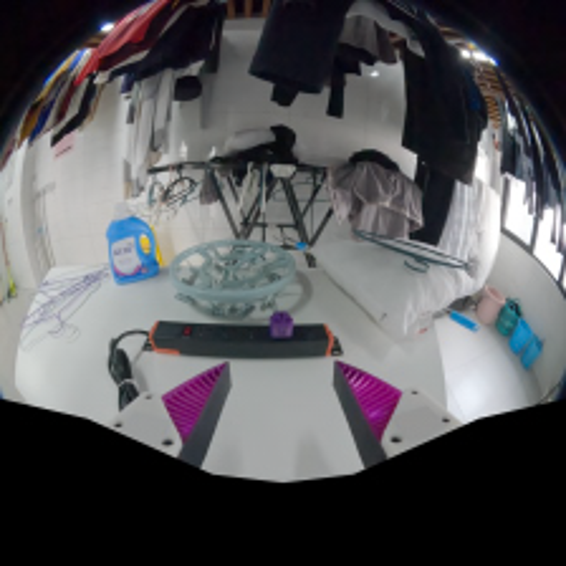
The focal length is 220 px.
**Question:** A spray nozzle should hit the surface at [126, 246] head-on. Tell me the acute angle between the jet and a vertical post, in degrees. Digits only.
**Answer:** 86

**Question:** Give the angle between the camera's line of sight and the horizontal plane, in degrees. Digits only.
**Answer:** 30

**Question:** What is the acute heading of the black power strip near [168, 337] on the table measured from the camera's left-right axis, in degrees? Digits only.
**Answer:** 6

